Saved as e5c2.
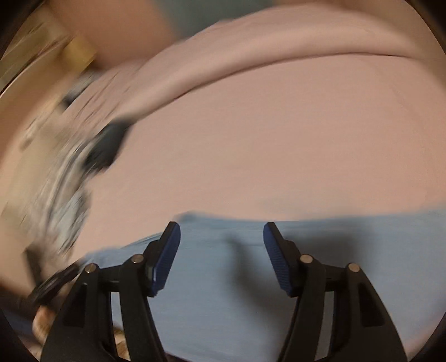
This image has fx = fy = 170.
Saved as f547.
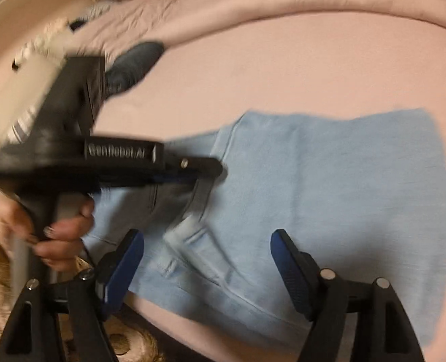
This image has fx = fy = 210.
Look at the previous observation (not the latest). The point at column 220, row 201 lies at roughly 24.4cm from the camera.
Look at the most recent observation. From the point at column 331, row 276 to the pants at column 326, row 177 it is 11.1cm.
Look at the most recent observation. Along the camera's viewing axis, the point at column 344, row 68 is 23.1cm out.
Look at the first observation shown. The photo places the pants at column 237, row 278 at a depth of 17.3cm.
